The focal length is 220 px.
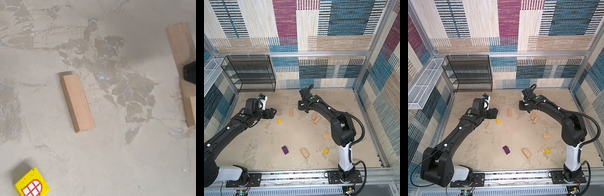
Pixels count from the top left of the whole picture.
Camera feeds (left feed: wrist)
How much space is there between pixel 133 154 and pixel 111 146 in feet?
0.11

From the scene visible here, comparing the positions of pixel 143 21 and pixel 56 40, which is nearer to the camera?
pixel 56 40

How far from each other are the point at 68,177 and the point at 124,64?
7.68 inches

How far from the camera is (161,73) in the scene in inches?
16.59

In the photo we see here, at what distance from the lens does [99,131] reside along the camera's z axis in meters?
0.33

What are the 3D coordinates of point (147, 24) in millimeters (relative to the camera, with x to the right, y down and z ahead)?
(86, -133, 454)

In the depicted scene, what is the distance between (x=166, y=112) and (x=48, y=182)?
0.707ft

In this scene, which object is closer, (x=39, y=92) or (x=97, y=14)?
(x=39, y=92)

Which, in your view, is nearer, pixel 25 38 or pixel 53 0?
pixel 25 38

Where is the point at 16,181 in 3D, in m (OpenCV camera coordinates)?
(-0.096, 0.091, 0.256)

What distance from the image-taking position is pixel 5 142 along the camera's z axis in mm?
264

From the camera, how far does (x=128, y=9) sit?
0.45 meters

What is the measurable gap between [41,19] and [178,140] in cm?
27.4

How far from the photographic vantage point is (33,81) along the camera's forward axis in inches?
12.14

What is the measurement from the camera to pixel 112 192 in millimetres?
306

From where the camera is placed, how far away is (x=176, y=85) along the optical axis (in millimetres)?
425

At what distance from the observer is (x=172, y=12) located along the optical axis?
0.50m
